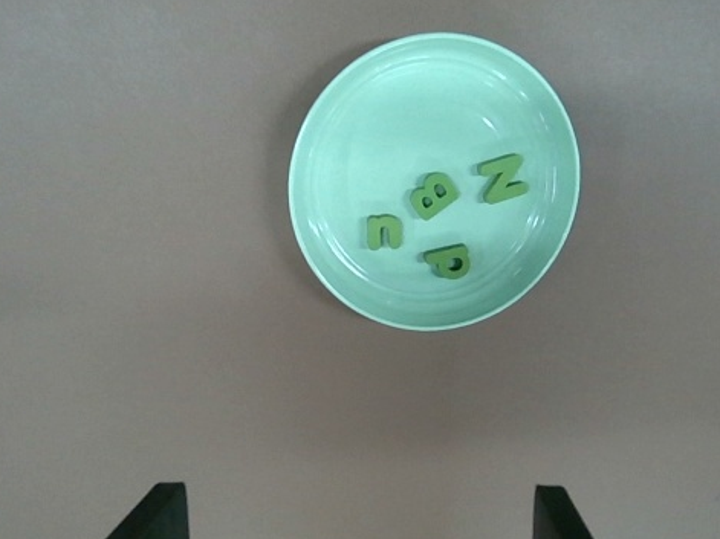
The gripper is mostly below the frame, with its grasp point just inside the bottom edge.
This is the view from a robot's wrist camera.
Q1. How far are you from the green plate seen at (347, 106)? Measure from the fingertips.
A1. Close to 0.290 m.

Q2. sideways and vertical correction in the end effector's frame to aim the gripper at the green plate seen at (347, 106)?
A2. Move the gripper 0.023 m left and 0.166 m up.

